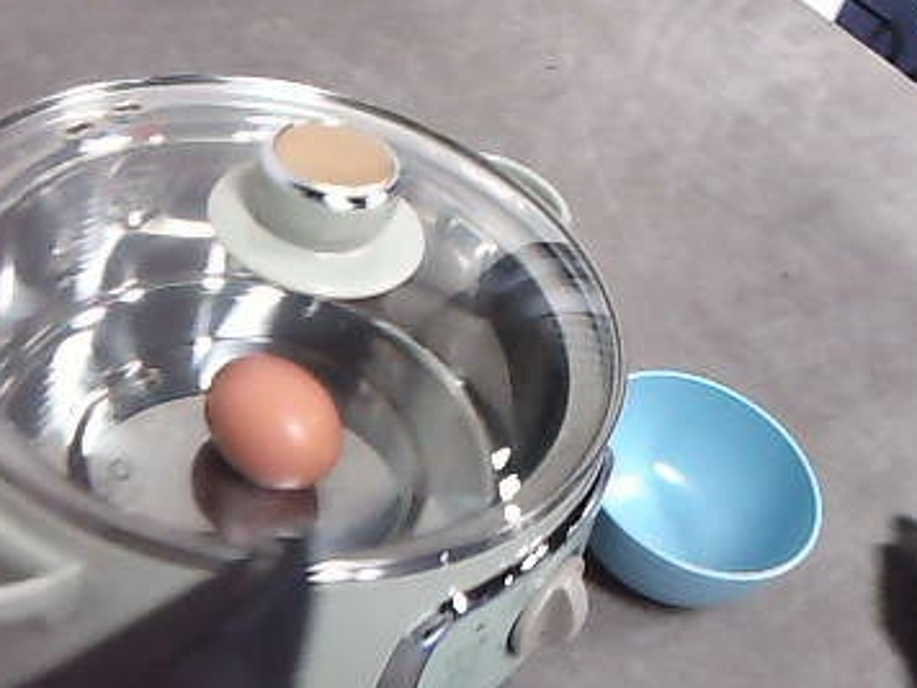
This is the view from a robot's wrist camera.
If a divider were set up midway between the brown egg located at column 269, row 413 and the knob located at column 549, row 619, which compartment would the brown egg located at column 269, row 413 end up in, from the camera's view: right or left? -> left
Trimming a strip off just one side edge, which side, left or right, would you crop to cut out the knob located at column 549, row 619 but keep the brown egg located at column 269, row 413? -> right
